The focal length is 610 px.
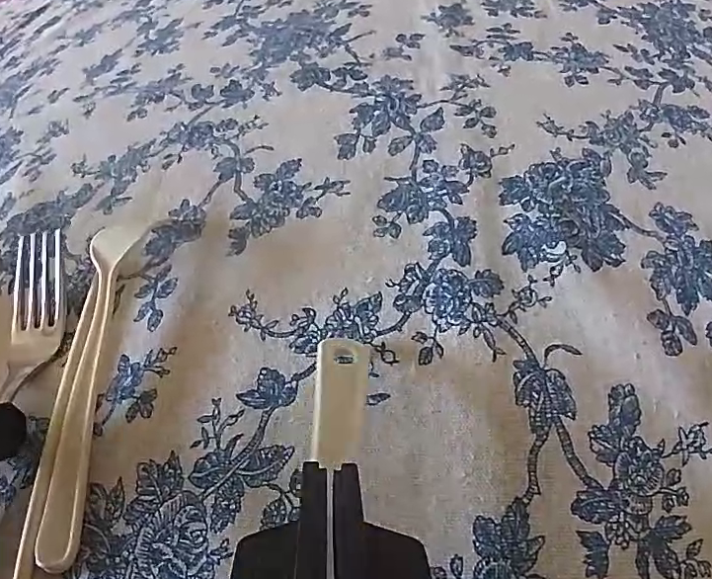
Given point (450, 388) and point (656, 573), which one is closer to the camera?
point (656, 573)

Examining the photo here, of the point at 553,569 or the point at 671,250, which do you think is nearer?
the point at 553,569

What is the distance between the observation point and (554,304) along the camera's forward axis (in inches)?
7.41

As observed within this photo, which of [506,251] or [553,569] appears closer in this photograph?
[553,569]

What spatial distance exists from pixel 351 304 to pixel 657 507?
0.372 ft

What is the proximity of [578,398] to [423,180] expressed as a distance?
0.109 meters

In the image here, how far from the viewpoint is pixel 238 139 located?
27.4 centimetres

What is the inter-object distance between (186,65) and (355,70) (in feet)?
0.363

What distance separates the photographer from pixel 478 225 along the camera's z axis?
0.215 metres

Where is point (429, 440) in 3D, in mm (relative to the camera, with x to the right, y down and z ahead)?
(20, 41, 163)

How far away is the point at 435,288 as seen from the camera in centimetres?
19.8

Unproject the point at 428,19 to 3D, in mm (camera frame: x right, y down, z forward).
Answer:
(44, -161, 335)

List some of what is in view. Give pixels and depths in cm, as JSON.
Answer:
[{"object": "metal fork", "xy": [32, 299], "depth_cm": 22.2}, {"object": "white flat spoon", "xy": [337, 398], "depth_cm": 17.1}]

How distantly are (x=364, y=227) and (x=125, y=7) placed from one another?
365 mm

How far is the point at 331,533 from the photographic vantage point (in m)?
0.096

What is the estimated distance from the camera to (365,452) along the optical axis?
0.537ft

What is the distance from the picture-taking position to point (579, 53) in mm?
293

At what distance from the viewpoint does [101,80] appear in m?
0.350
